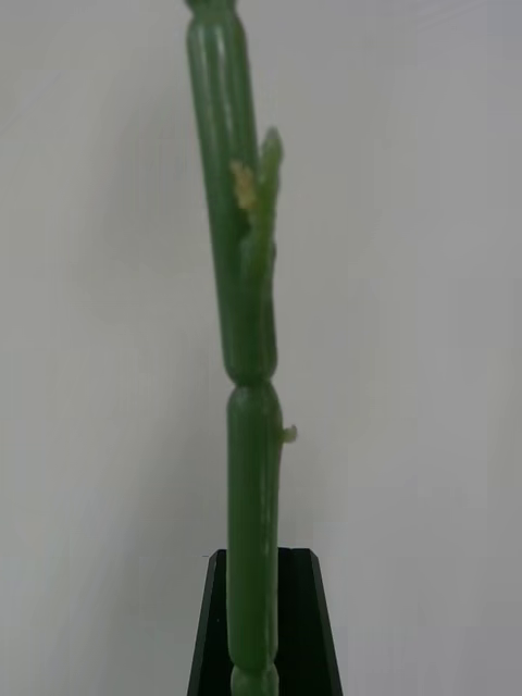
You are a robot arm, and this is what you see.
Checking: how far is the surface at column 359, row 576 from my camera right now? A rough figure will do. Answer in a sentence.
Along the camera's viewing axis, the surface at column 359, row 576 is 26 cm out.
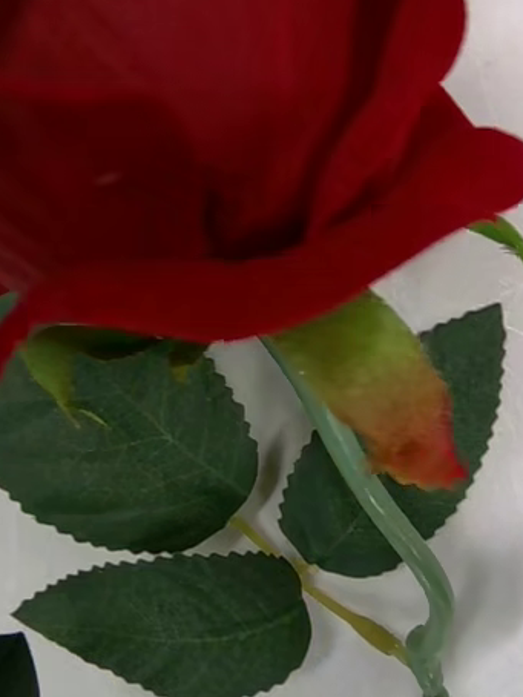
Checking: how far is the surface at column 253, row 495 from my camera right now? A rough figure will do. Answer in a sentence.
Along the camera's viewing axis, the surface at column 253, row 495 is 12 cm out.
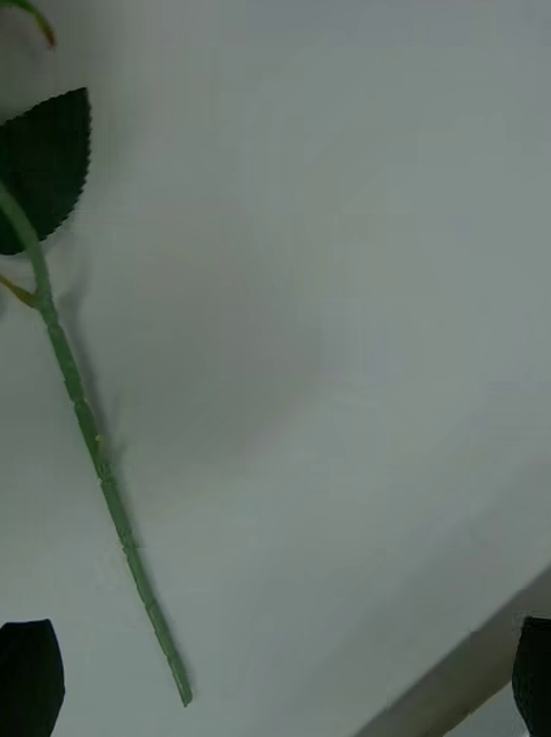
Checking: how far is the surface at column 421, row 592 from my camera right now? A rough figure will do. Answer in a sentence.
Along the camera's viewing axis, the surface at column 421, row 592 is 22 cm out.
